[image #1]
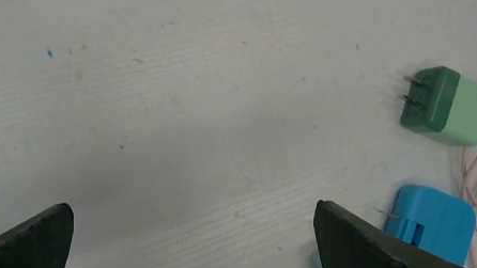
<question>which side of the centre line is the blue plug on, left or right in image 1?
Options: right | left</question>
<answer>right</answer>
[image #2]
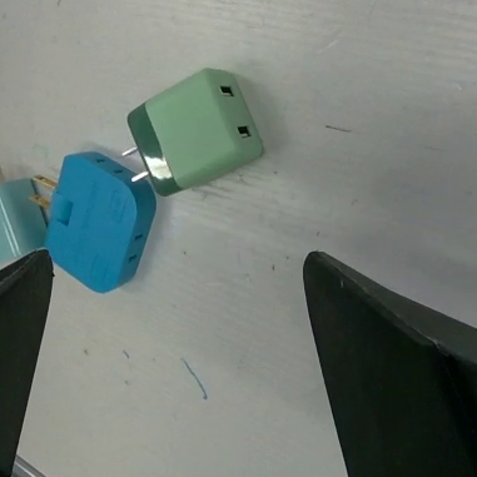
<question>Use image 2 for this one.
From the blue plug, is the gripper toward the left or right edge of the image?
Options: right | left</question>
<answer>right</answer>
